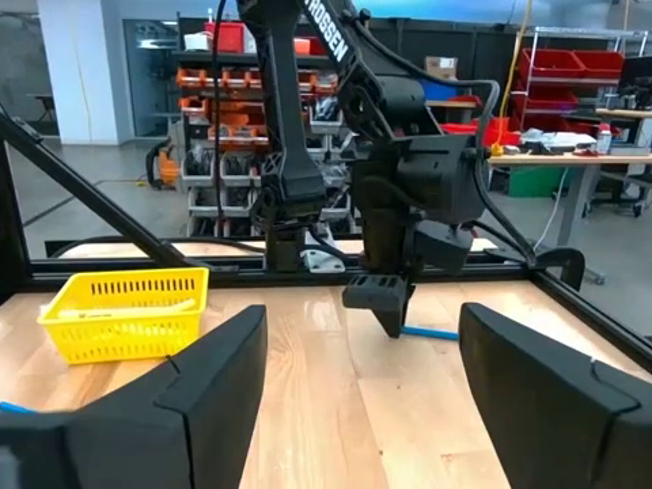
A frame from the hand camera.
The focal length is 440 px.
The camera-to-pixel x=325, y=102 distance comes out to 2.1m.
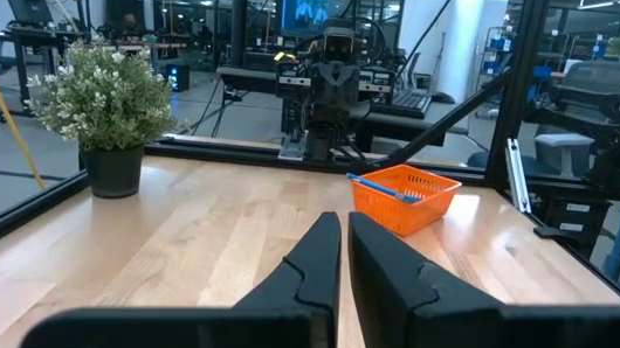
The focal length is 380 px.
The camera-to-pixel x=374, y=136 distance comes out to 1.1m.
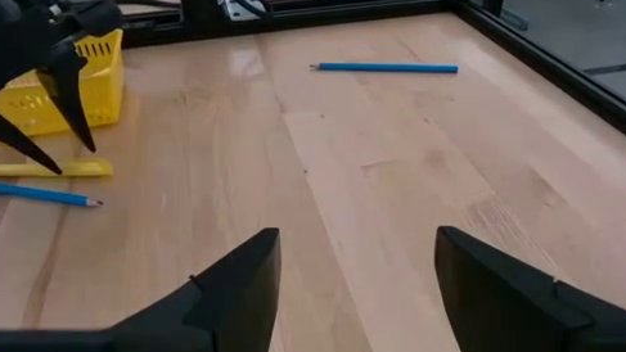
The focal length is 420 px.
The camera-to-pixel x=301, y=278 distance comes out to 0.3m.
